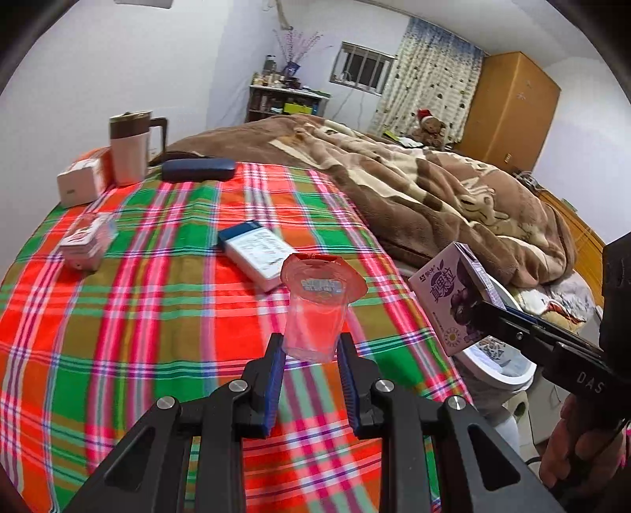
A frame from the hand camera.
measured depth of the blue-and-white box at (256, 253): 24.6 centimetres
the plaid cloth at (130, 316) camera range: 17.5 centimetres
lens-to-spot at (300, 422) distance: 15.6 centimetres
the spot at (388, 157) range from camera: 93.1 centimetres
